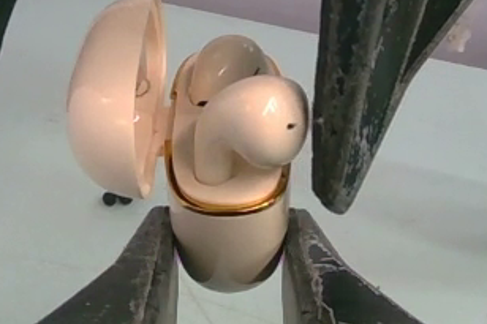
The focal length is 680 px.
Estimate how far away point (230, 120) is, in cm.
10.3
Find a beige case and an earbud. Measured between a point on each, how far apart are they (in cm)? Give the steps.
Beige case: at (128, 128), depth ~ 10.7 cm
Earbud: at (255, 114), depth ~ 10.2 cm
Offset across the image ~ 2.0 cm
Depth offset = 10.7 - 10.2 = 0.5 cm
Total distance = sqrt(offset across the image**2 + depth offset**2) = sqrt(2.0**2 + 0.5**2) = 2.1 cm
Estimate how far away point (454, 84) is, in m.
0.751
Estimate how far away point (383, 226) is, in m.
0.574
